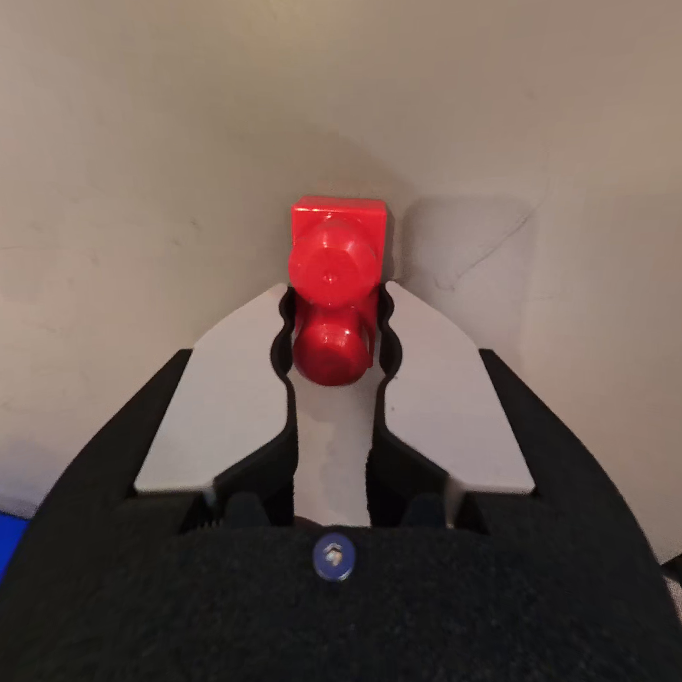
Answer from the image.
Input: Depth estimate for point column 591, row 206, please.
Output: 4.7 inches
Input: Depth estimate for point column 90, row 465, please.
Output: 2.6 inches
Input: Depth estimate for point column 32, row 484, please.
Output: 9.7 inches
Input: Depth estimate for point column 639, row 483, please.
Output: 7.6 inches
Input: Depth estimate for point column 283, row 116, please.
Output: 4.4 inches
